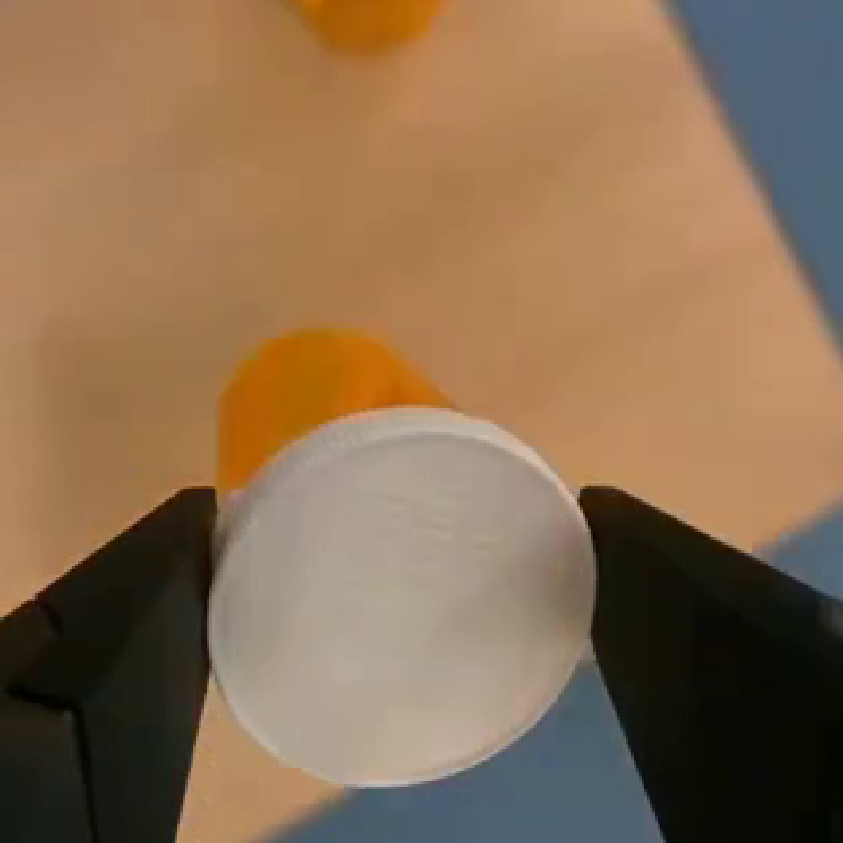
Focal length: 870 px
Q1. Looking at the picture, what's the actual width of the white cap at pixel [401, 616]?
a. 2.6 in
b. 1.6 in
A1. b. 1.6 in

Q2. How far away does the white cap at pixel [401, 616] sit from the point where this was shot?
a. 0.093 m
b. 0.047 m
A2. a. 0.093 m

